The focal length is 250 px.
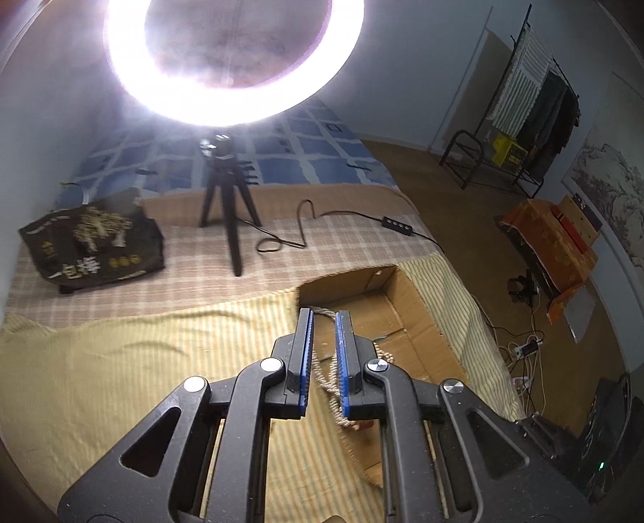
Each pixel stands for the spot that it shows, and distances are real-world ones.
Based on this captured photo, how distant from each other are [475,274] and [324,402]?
1.046m

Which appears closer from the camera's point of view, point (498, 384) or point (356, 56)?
point (498, 384)

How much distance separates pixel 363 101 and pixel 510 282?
1463mm

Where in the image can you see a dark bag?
(93, 241)

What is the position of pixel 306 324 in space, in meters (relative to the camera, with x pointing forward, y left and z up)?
(0.108, 0.007, -0.031)

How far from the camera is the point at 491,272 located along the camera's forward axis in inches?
41.58

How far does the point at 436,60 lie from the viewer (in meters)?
1.245

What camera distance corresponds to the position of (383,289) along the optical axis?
387 millimetres

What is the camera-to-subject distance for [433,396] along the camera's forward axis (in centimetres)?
6.4

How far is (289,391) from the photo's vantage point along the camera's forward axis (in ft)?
0.224

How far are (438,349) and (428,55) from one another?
1.882 metres

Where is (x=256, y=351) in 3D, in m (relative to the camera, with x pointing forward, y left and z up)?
(0.292, 0.084, -0.124)

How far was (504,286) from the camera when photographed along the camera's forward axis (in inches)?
39.70

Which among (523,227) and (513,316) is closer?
(513,316)

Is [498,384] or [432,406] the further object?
[498,384]

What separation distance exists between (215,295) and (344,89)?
1.567m

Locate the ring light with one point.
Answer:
(234,60)

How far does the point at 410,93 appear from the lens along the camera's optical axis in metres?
1.462

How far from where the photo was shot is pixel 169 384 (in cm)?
23.1
